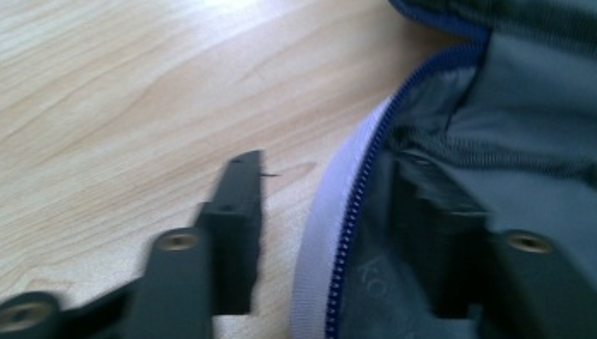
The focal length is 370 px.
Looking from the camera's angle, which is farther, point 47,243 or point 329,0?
point 329,0

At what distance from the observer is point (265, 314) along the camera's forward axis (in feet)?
0.377

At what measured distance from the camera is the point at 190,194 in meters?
0.131

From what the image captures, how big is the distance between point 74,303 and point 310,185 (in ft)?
0.285

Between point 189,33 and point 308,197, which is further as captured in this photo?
point 189,33

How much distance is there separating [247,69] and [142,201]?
0.067 meters

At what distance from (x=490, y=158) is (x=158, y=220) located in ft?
0.380

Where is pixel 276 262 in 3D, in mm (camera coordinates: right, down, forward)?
(-7, 31, 121)

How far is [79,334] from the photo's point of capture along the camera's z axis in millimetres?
60

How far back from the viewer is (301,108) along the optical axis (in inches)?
5.74

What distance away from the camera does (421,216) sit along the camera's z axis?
3.25 inches

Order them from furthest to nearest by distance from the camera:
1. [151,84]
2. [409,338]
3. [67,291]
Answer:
1. [151,84]
2. [67,291]
3. [409,338]

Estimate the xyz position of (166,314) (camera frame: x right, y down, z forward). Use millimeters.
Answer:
(-20, 22, 55)

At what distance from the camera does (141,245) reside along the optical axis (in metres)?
0.124

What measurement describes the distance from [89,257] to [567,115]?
0.170 m

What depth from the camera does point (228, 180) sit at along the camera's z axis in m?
0.090

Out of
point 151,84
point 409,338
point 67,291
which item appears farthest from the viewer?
point 151,84

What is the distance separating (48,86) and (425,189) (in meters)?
0.153

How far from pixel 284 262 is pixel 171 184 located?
0.050 m

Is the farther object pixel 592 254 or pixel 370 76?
pixel 370 76

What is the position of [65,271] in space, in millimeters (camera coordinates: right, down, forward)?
(-78, 34, 121)

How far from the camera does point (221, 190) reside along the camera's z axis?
8.5 cm

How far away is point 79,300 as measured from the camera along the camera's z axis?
0.117 meters
